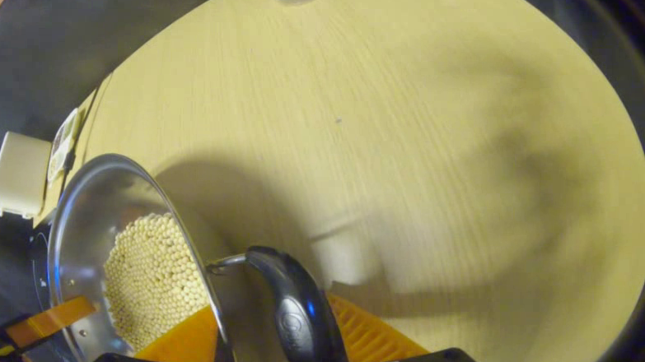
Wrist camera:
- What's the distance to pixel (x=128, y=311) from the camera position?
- Depth: 19.4 centimetres.
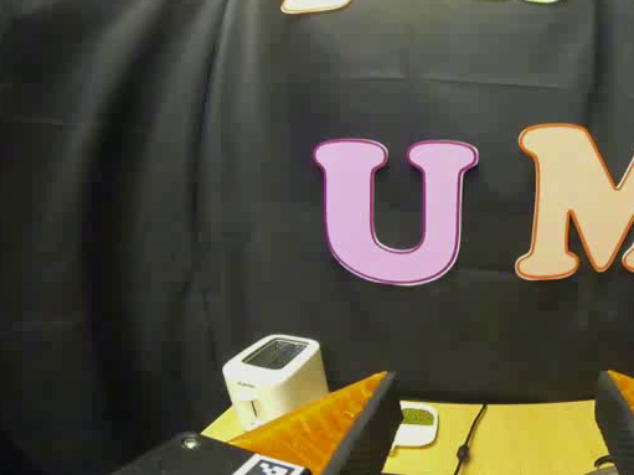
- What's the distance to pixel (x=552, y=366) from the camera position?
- Depth: 62.0 centimetres.
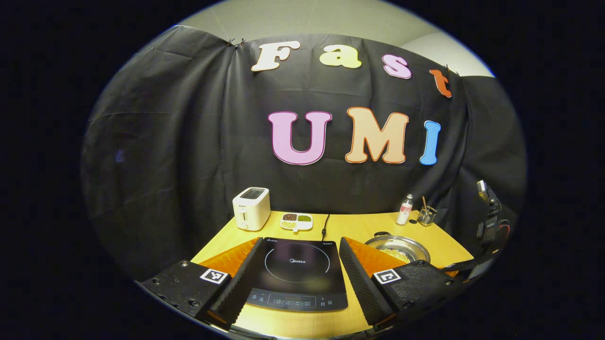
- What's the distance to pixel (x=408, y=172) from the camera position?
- Depth: 66.4 centimetres.
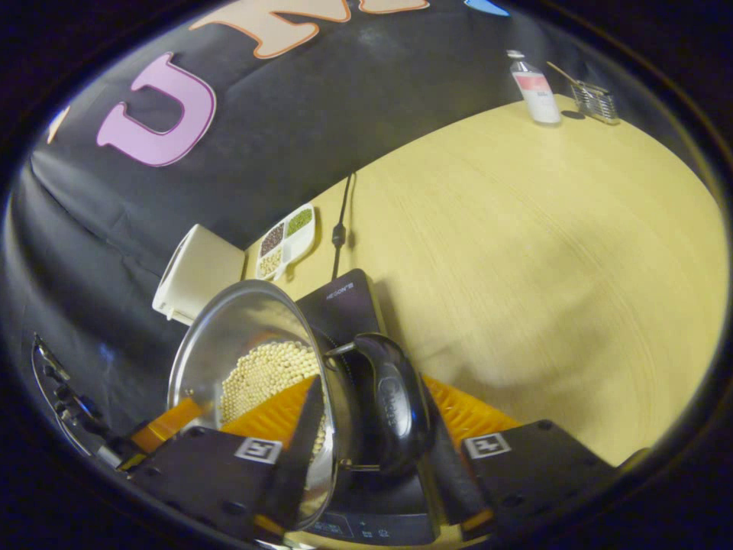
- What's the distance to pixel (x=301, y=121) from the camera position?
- Depth: 36.2 centimetres.
